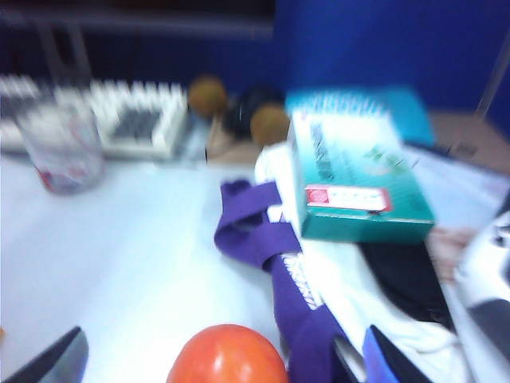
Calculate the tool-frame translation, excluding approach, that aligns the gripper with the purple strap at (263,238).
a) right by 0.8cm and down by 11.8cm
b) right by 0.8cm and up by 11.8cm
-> a)
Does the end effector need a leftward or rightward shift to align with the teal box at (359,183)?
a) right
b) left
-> a)
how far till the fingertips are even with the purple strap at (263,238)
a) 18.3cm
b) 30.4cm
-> a)
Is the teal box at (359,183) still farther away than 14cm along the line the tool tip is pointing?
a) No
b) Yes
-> b)
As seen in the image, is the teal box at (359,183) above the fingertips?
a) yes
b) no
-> a)
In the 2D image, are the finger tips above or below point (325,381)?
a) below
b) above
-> b)
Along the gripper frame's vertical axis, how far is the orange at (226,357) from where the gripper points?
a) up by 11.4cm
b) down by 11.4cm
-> b)
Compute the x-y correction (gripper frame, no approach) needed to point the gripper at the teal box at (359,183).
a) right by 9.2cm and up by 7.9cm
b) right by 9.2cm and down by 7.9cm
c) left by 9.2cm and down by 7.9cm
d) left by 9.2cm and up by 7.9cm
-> b)
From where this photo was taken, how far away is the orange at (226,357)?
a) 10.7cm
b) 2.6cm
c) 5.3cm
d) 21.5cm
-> d)
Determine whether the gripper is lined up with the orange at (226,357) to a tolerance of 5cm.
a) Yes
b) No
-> b)
